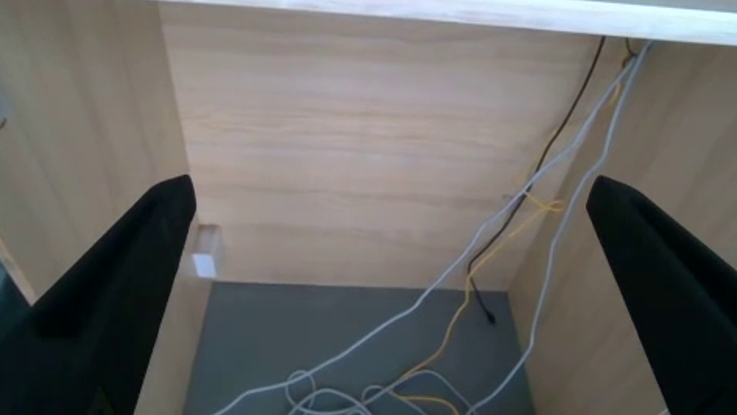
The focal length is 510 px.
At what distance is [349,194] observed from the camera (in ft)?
3.331

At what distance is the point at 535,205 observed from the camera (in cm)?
105.7

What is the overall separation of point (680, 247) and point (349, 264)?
107.5 cm

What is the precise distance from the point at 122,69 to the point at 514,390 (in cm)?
96.9

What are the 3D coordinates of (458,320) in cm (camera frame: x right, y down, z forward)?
(21.3, 26.5, 120.6)

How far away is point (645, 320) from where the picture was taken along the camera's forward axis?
10.8cm

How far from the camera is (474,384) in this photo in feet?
3.655

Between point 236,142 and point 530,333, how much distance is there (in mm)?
736

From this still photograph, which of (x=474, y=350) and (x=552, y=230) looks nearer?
(x=552, y=230)

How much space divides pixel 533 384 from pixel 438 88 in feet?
2.189

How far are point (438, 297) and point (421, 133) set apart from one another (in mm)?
472

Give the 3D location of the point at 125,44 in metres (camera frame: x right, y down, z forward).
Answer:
(-0.289, -0.194, 0.616)

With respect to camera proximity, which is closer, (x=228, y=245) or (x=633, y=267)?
(x=633, y=267)

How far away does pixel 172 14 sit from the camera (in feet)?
2.419

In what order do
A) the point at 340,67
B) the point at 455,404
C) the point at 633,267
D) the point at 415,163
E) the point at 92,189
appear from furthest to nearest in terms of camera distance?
the point at 455,404, the point at 415,163, the point at 340,67, the point at 92,189, the point at 633,267

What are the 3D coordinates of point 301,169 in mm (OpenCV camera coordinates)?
(-121, -68, 959)

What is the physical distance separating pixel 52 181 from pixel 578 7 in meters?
0.436

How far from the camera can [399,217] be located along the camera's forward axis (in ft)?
3.508

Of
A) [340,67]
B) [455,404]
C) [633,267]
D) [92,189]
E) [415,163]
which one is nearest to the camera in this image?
[633,267]

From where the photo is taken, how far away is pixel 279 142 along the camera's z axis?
0.910 meters

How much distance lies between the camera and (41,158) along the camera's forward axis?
431 mm

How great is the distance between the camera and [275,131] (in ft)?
2.927
